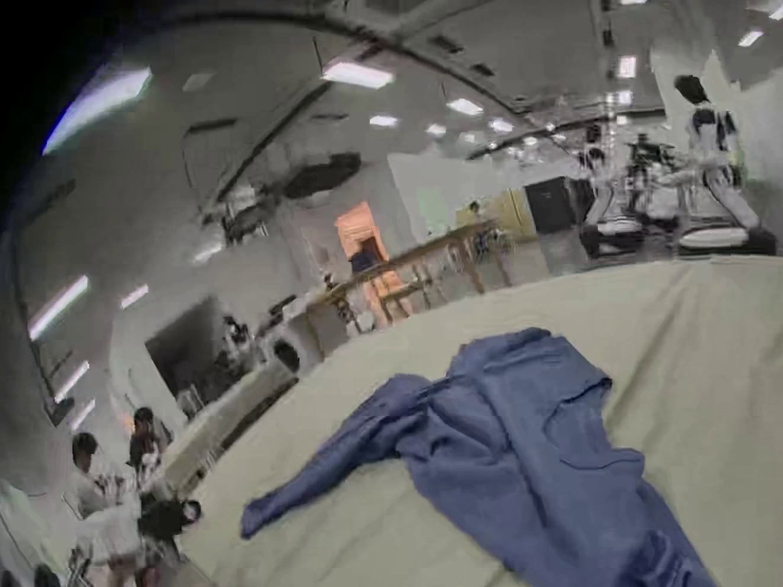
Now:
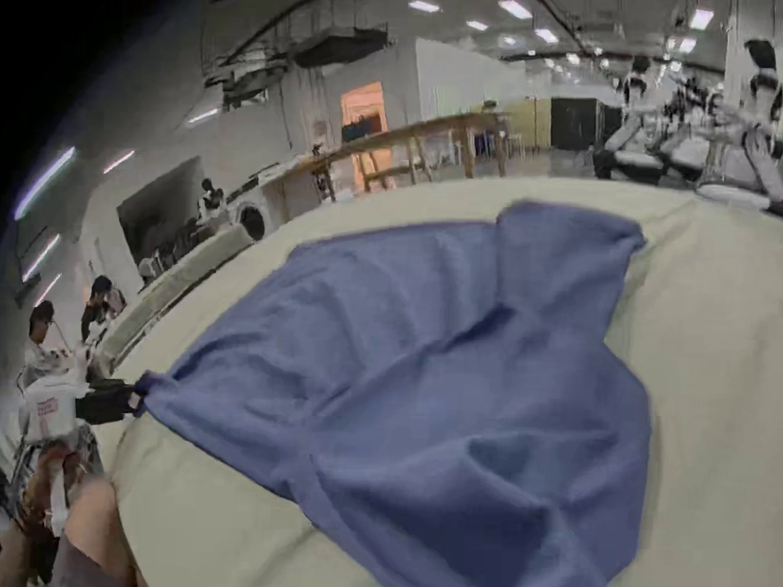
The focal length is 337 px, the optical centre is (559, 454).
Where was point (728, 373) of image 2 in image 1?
[739, 430]
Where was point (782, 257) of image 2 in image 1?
[765, 308]
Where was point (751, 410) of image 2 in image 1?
[758, 450]
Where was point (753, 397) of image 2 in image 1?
[758, 441]
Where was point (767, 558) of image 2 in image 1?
out of view
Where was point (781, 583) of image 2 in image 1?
out of view
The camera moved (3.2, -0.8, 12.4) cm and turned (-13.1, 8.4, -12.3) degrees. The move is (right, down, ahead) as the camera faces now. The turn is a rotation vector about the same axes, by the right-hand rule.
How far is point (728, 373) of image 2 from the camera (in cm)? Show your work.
In image 1: (739, 430)
Lens distortion: too large to triangulate
Depth by eye ≈ 21.1 cm
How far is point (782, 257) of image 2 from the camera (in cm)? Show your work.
In image 1: (765, 308)
Lens distortion: too large to triangulate
Depth by eye ≈ 38.8 cm
